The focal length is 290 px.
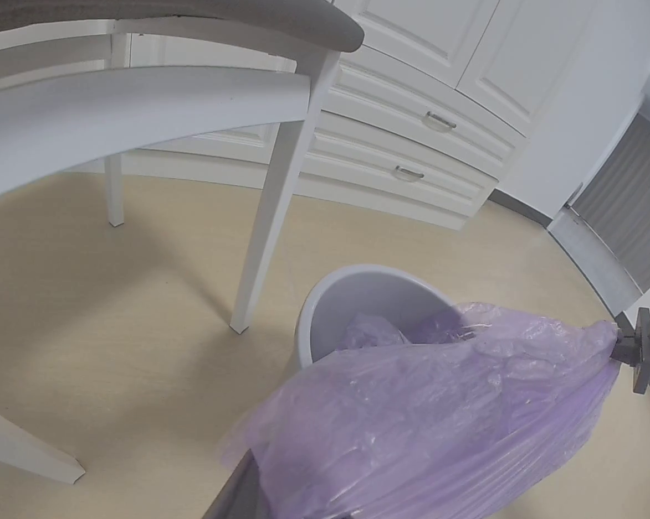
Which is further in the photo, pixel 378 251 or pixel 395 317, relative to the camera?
pixel 378 251

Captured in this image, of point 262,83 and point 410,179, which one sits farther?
point 410,179

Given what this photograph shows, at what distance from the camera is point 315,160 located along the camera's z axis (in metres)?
0.80

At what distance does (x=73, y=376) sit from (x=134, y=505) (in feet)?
0.67

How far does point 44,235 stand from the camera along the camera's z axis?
0.43 meters

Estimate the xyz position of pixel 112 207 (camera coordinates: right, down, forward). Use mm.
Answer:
(-432, -123, 494)

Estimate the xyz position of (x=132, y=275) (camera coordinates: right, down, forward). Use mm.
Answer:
(-351, 21, 453)

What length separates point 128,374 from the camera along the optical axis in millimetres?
329

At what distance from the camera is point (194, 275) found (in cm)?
50.9

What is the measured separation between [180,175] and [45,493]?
76.1 centimetres

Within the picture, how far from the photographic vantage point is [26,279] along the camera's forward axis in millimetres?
349

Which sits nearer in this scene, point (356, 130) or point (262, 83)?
point (262, 83)

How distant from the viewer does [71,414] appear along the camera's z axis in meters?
0.25

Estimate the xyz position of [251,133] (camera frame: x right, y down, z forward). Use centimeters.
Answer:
(-17.7, -32.7, 69.8)

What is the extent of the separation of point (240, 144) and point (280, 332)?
1.639 feet

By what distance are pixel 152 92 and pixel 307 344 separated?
0.610 ft

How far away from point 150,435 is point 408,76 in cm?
91.0

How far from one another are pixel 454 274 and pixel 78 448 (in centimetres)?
99.8

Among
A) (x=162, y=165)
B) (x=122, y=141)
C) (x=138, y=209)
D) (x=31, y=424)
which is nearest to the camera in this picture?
(x=122, y=141)

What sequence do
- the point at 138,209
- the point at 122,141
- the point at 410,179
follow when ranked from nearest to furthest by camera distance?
the point at 122,141 < the point at 138,209 < the point at 410,179

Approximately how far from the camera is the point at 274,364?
0.44 metres

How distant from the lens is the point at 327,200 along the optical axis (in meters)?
0.92

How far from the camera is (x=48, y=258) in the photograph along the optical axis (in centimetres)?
39.9
